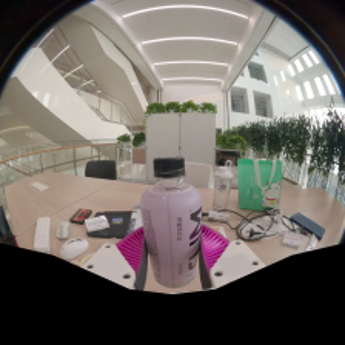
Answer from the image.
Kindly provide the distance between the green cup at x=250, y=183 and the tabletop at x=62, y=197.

43.9 in.

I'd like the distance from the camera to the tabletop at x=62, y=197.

25.3 in.

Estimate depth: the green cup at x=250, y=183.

22.5 in.

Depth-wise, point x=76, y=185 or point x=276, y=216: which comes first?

Point x=276, y=216.

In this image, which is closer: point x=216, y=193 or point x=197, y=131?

Point x=216, y=193.

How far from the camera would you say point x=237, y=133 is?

170.6 in.

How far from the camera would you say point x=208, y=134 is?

109.6 in.

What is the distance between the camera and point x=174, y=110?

113.2 in.

